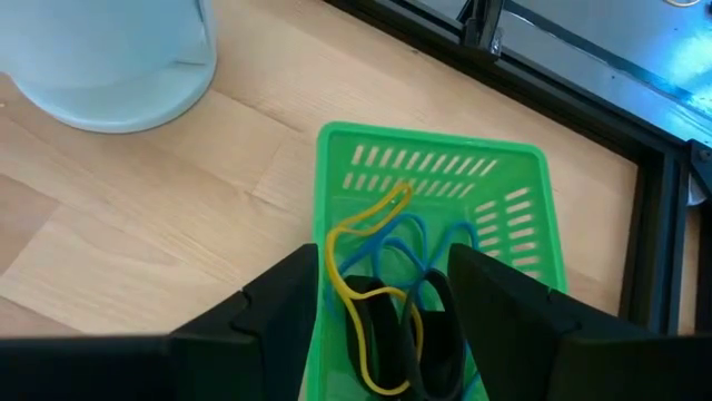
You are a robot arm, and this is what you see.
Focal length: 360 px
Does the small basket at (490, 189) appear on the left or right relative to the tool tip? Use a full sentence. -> The small basket at (490, 189) lies to the gripper's right.
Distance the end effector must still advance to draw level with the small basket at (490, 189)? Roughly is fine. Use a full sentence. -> The approach-axis offset between the TCP and the small basket at (490, 189) is 0.10 m.
